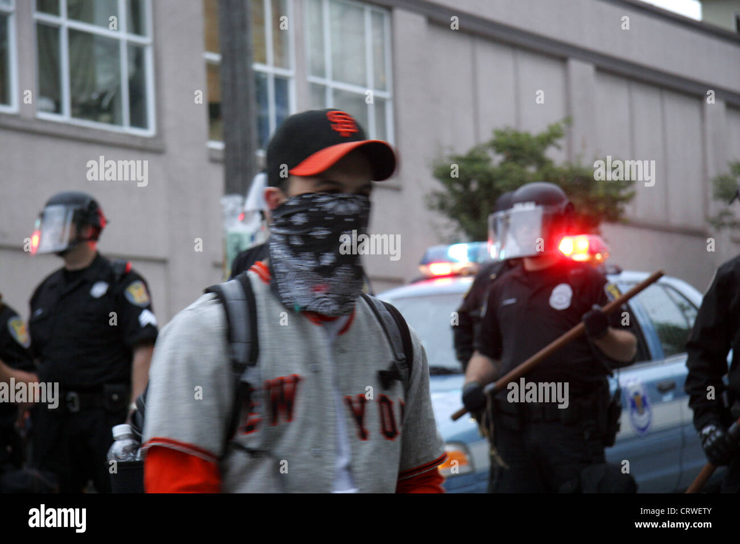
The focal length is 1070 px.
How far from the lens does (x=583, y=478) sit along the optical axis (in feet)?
15.5

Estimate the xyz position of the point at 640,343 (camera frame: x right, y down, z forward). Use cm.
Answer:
(166, 44, 657)

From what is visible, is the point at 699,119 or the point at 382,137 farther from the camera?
the point at 699,119

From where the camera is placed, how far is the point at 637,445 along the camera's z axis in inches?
238

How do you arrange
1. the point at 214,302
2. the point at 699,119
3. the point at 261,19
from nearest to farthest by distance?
the point at 214,302 < the point at 261,19 < the point at 699,119

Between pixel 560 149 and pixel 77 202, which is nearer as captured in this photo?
pixel 77 202

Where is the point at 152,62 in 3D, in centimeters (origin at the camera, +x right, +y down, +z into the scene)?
(-318, -307, 1567)

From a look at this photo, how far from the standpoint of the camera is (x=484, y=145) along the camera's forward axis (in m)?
19.3

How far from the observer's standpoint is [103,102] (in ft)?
50.0

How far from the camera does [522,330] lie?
5184mm

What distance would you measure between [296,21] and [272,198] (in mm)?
16176

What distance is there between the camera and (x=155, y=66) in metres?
15.7

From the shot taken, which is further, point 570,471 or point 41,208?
point 41,208

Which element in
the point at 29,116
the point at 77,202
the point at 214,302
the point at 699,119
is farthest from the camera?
the point at 699,119

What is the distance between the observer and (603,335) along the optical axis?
4902 millimetres

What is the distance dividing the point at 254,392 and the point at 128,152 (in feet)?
44.9

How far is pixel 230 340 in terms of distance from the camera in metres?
2.07

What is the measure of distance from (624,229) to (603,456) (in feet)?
65.6

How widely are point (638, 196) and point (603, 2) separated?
4.65m

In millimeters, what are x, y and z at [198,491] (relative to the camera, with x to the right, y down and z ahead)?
(-320, 411, 2000)

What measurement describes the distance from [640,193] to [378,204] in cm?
960

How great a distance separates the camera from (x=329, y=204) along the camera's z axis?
2.23 metres
